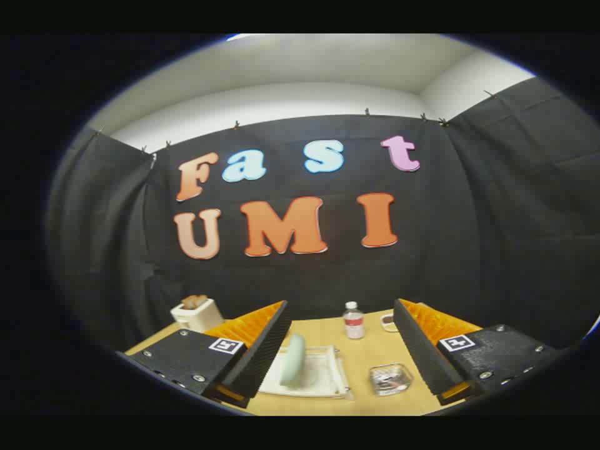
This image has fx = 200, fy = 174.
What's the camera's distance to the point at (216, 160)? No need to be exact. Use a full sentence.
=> In this image, the depth of the point at (216, 160) is roughly 34 in.
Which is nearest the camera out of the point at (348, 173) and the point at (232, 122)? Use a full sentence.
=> Of the point at (232, 122) and the point at (348, 173), the one nearer the lens is the point at (348, 173).
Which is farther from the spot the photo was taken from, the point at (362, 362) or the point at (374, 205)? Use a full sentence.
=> Of the pair the point at (362, 362) and the point at (374, 205), the one farther out is the point at (374, 205).
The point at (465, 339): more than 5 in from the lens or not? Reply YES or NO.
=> NO
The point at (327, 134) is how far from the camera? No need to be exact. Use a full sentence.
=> From the lens, the point at (327, 134) is about 32 in away.
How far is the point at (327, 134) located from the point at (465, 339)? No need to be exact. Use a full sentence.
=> A straight line from the point at (327, 134) to the point at (465, 339) would be 37 in long.
